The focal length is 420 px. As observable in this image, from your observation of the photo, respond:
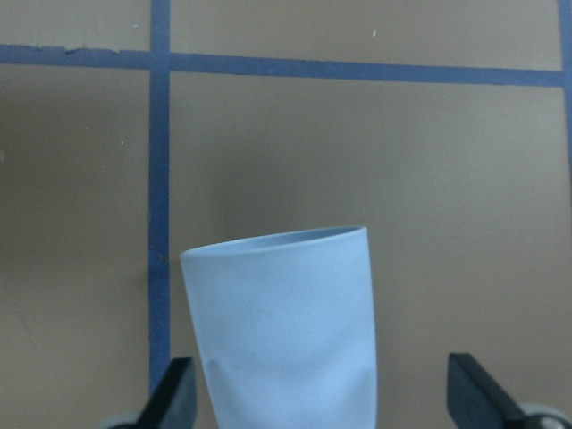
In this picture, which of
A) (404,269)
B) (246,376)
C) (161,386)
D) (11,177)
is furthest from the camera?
(404,269)

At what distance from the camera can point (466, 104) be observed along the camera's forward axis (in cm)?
26.9

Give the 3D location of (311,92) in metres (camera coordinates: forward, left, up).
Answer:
(0.250, -0.015, 0.074)

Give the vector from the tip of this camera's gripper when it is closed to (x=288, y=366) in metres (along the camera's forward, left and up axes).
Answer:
(0.033, 0.012, -0.013)

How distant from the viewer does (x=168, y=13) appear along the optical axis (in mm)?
237

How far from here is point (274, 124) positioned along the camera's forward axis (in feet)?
0.80

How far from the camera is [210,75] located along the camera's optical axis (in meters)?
0.24

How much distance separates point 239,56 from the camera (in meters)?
0.24

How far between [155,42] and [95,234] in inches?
4.43

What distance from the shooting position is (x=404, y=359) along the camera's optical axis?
0.25m

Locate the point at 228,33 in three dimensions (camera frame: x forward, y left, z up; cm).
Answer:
(24.3, 3.4, 10.7)

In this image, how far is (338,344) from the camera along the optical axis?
20.1cm

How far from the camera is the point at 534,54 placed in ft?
0.92

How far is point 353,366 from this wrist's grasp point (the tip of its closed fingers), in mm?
56

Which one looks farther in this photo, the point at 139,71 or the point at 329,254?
the point at 139,71

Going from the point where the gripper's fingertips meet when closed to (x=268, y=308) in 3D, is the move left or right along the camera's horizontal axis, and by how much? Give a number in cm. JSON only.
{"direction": "left", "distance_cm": 2.1}

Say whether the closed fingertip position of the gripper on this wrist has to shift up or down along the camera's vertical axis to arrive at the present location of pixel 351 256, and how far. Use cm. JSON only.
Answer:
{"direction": "up", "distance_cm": 3.8}

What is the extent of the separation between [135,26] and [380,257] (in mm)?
195

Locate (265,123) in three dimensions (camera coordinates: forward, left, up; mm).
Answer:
(243, 13, 54)

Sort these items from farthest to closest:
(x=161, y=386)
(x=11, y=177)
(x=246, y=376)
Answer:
(x=11, y=177) → (x=246, y=376) → (x=161, y=386)

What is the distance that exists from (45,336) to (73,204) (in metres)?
0.07

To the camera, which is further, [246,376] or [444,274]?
[444,274]

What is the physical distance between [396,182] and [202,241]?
0.401 feet

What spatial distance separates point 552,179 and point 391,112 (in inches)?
4.75

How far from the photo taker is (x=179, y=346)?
0.744ft

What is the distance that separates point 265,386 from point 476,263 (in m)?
0.15
